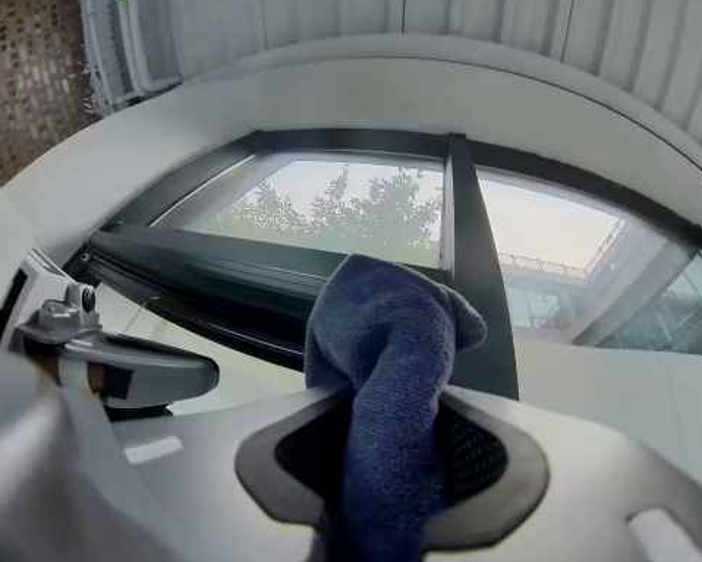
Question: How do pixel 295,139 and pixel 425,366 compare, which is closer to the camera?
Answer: pixel 425,366

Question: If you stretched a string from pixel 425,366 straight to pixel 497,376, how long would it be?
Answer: 0.13 meters

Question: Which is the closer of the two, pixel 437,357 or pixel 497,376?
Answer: pixel 437,357

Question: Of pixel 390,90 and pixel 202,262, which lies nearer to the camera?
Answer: pixel 202,262

